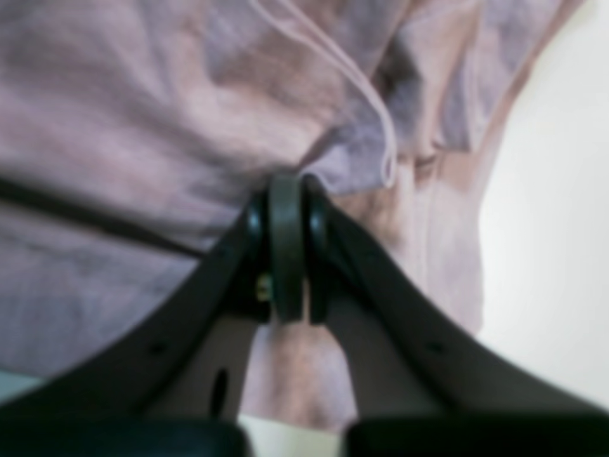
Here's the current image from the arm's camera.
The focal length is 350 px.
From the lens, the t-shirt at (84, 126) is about 109 millimetres away.
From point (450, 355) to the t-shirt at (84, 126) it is 120 millimetres.
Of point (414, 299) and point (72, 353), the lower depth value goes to point (414, 299).
